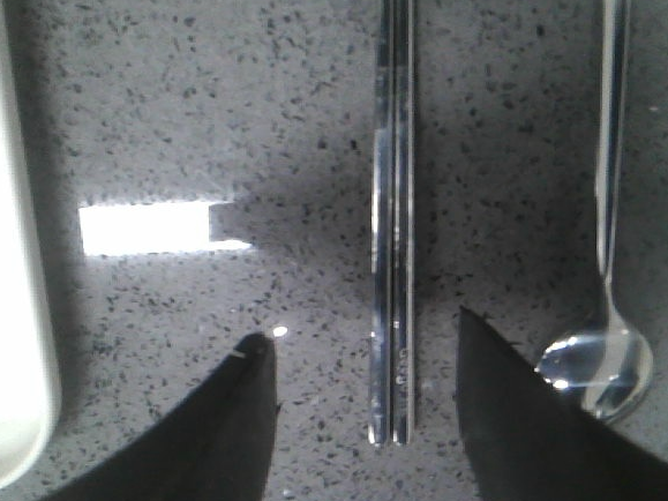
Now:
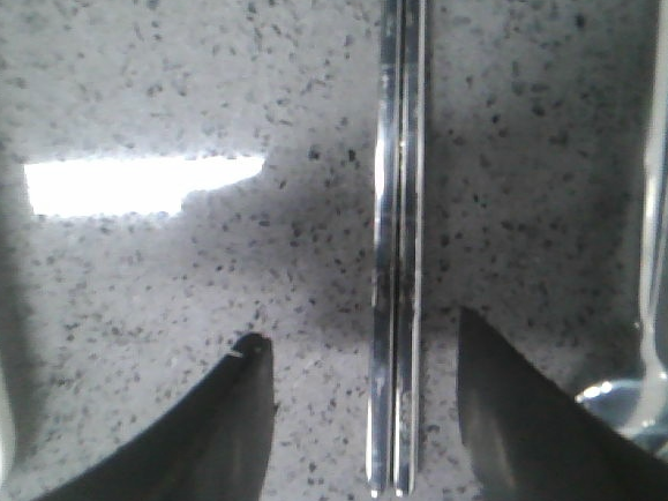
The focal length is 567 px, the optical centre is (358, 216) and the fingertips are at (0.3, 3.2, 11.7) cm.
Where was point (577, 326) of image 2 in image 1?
[548, 290]
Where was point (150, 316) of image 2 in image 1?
[181, 288]
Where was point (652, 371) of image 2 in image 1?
[614, 328]
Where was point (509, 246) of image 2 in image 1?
[487, 221]
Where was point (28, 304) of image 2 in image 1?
[76, 279]
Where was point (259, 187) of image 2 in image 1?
[275, 174]
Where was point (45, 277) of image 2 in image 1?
[92, 256]
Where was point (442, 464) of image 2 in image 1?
[436, 419]
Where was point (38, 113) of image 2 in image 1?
[92, 114]
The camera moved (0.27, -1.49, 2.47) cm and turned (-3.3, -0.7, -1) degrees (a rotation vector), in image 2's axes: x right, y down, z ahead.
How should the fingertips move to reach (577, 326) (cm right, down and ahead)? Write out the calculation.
In image 1: (548, 290)
Lens distortion: small
Without the rotation = (548, 290) rotated by (3.3, 0.7, 1) degrees = (554, 261)
Parallax in y = 261 − 326 = -65 px
Pixels from centre = 261 − 216 = 45 px
Depth = (focal length × move down − pixels from centre × move ahead) / parallax = (567 × (-1.49) − 45 × 2.47) / (-65) = (-844.83 − 111.15) / (-65) = -955.98 / (-65) = 14.7 cm
Right of the camera = (x − centre x) × depth / focal length = (577 − 358) × 14.7 / 567 = 5.7 cm
Down from the camera = (y − centre y) × depth / focal length = (326 − 216) × 14.7 / 567 = 2.9 cm
From the fingertips = (right, down, depth) − fingertips = (5.7, 2.9, 14.7) − (0.3, 3.2, 11.7) = (5.4, -0.3, 3.0) cm
If I closed now, would that point be between the fingertips? no
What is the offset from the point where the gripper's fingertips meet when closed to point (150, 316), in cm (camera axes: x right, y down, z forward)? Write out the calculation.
In image 1: (181, 288)
Lens distortion: small
Without the rotation = (181, 288) rotated by (3.3, 0.7, 1) degrees = (189, 252)
Parallax in y = 252 − 316 = -64 px
Pixels from centre = 252 − 216 = 36 px
Depth = (focal length × move down − pixels from centre × move ahead) / parallax = (567 × (-1.49) − 36 × 2.47) / (-64) = (-844.83 − 88.92) / (-64) = -933.75 / (-64) = 14.6 cm
Right of the camera = (x − centre x) × depth / focal length = (150 − 358) × 14.6 / 567 = -5.4 cm
Down from the camera = (y − centre y) × depth / focal length = (316 − 216) × 14.6 / 567 = 2.6 cm
From the fingertips = (right, down, depth) − fingertips = (-5.4, 2.6, 14.6) − (0.3, 3.2, 11.7) = (-5.7, -0.6, 2.9) cm
If I closed now, would that point be between the fingertips? no
